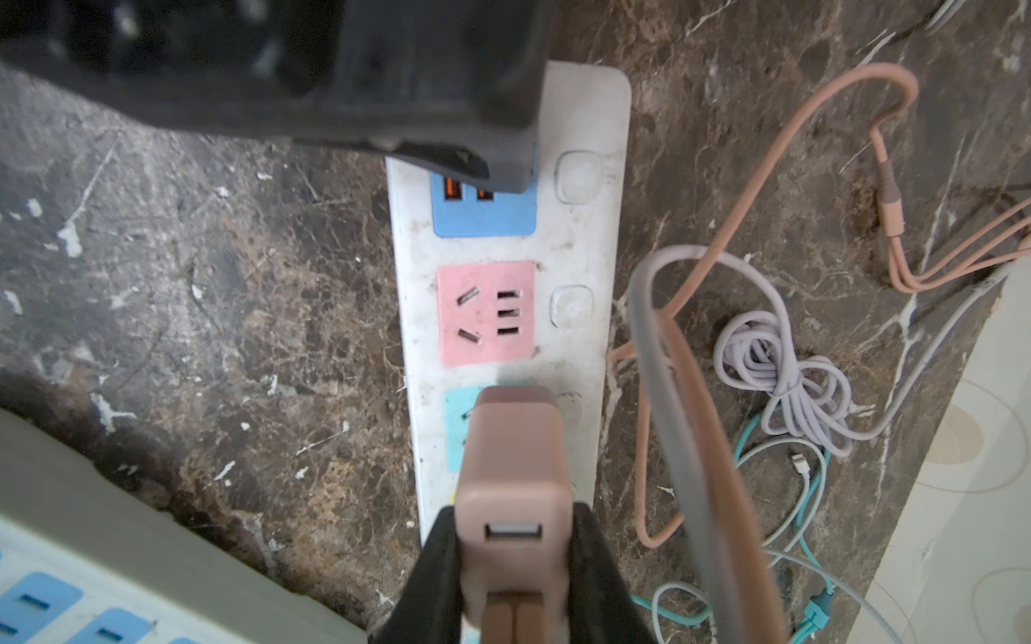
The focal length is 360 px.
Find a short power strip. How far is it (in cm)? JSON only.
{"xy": [506, 262], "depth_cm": 12.0}
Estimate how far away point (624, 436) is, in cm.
20.0
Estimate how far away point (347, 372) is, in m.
0.148
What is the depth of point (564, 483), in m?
0.078
